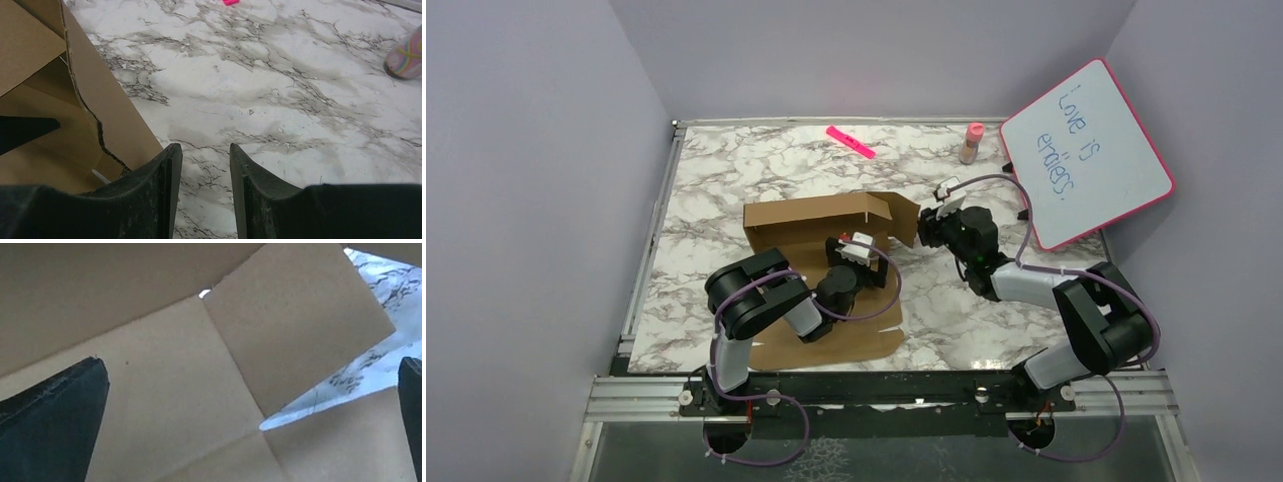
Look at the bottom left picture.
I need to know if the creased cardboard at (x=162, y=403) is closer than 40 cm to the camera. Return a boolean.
true

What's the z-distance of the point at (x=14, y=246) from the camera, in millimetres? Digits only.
143

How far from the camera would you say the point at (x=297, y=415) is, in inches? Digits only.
7.2

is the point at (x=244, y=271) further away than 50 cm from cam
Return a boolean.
false

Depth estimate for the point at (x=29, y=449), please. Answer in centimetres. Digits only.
11.0

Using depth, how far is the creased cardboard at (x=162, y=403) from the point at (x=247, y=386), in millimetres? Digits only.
32

